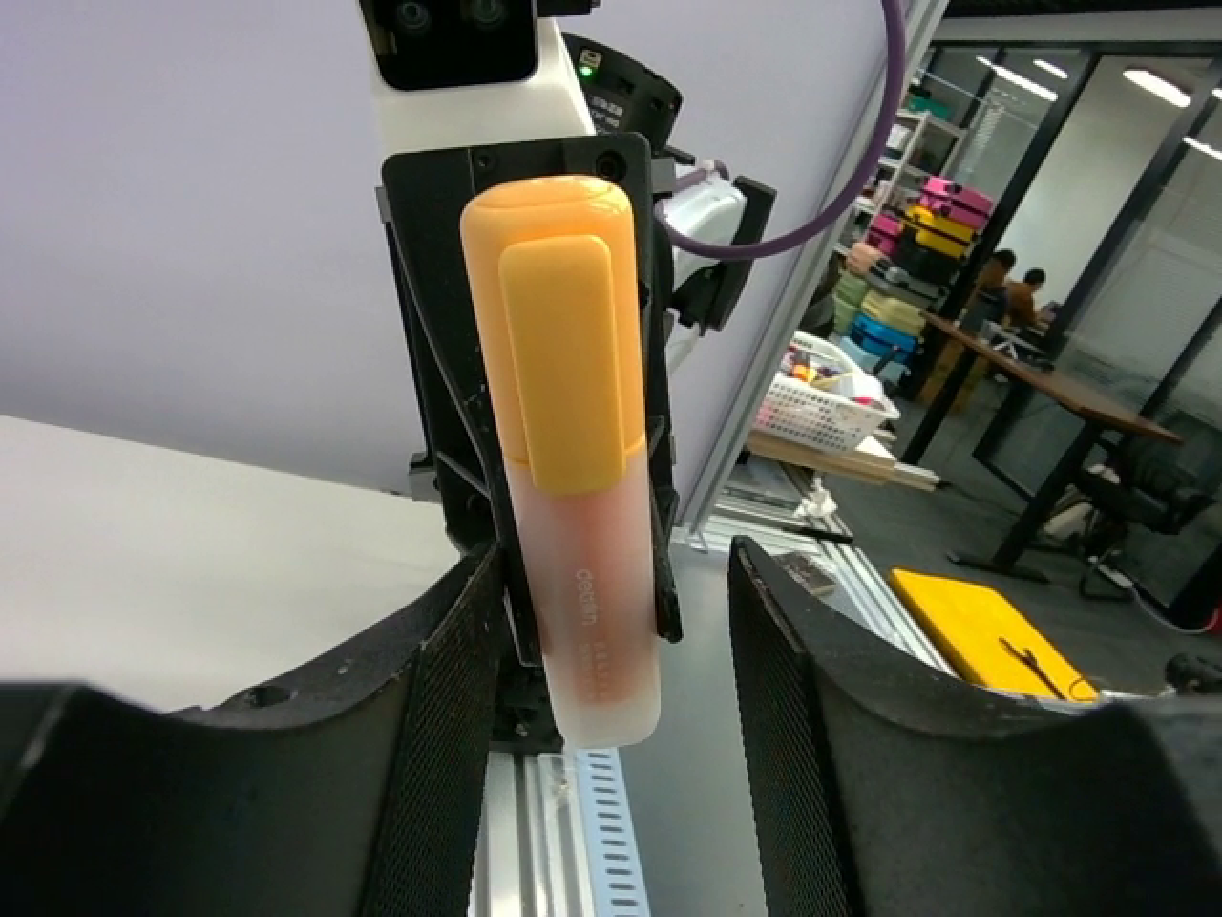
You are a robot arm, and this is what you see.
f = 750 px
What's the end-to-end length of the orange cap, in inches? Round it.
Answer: 2 inches
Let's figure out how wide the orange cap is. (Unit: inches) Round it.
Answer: 1 inch
